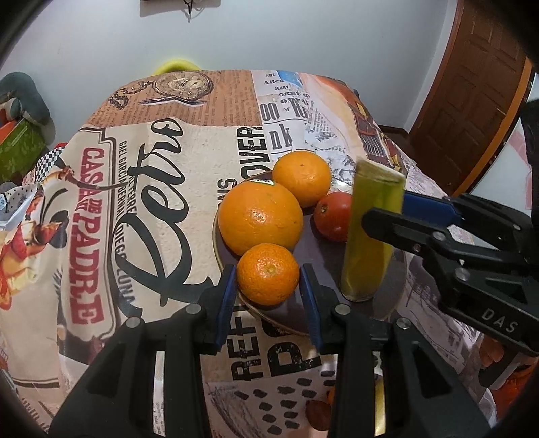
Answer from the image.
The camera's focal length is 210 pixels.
Question: Is the dark round plate at x=394, y=296 to the left or right of the printed retro newspaper cloth at x=152, y=188 in the image?
(a) left (b) right
Answer: b

Question: Which way, left or right, should the small mandarin be dragged across the image to reach the dark round plate at x=394, y=296?
(a) left (b) right
Answer: b

Question: In the photo, is the red tomato at x=334, y=215 right or left of the printed retro newspaper cloth at x=152, y=188?
(a) right (b) left
Answer: a

Question: Which way, up or down in the image, would the small mandarin have to slide to end up at the printed retro newspaper cloth at x=152, y=188?
(a) down (b) up
Answer: b

Question: To be placed on the dark round plate at x=394, y=296, does the printed retro newspaper cloth at x=152, y=188 have to go down or up in the frame?
(a) up (b) down
Answer: b

Question: Where is the dark round plate at x=394, y=296 vertically in the frame compared to the red tomato at x=334, y=215, up or down?
(a) up (b) down
Answer: b

